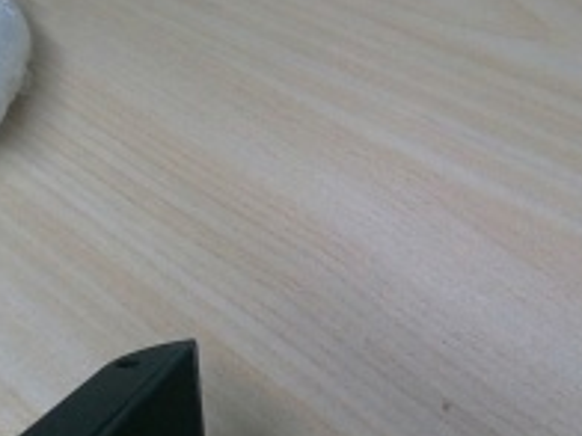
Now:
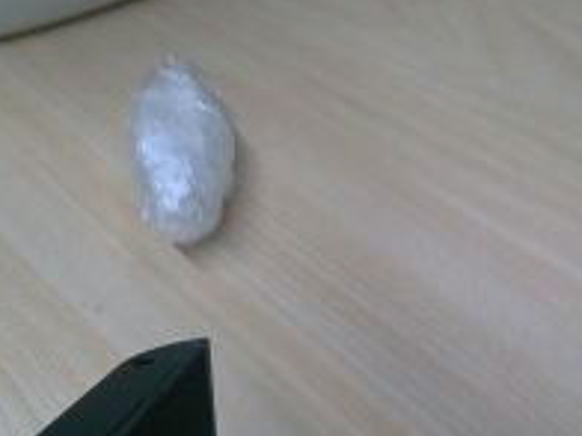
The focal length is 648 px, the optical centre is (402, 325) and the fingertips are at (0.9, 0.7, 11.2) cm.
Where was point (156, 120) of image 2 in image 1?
out of view
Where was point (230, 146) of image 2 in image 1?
[22, 37]
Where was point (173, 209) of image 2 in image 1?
out of view
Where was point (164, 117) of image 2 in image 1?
out of view
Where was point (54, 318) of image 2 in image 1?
out of view
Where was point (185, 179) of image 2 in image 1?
out of view
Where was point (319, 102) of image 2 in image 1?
out of view
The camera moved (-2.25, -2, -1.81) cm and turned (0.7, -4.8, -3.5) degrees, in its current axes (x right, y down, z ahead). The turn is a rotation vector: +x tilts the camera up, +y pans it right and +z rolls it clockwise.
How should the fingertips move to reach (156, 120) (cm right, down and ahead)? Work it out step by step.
Match in image 1: out of view, so can't triangulate
Estimated depth ≈ 15.4 cm
Right of the camera = (x − centre x) × depth / focal length = (156 − 402) × 15.4 / 648 = -5.8 cm
Down from the camera = (y − centre y) × depth / focal length = (120 − 325) × 15.4 / 648 = -4.9 cm
From the fingertips = (right, down, depth) − fingertips = (-5.8, -4.9, 15.4) − (0.9, 0.7, 11.2) = (-6.7, -5.6, 4.2) cm
Would the fingertips close on that exact spot? no
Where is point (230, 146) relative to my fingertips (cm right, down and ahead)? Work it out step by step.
Match in image 1: (22, 37)
Lens distortion: small
Corrected for the turn = (22, 37) rotated by (-0.7, 4.8, 3.5) degrees = (110, 38)
Disparity in x = 110 − 230 = -120 px
Pixels from centre = 110 − 402 = -292 px
Depth = (focal length × move right − pixels from centre × move ahead) / disparity = (648 × (-2.25) − (-292) × (-1.81)) / (-120) = (-1458 − 528.52) / (-120) = -1986.52 / (-120) = 16.6 cm
Right of the camera = (x − centre x) × depth / focal length = (230 − 402) × 16.6 / 648 = -4.4 cm
Down from the camera = (y − centre y) × depth / focal length = (146 − 325) × 16.6 / 648 = -4.6 cm
From the fingertips = (right, down, depth) − fingertips = (-4.4, -4.6, 16.6) − (0.9, 0.7, 11.2) = (-5.3, -5.3, 5.4) cm
Would the fingertips close on that exact spot? no
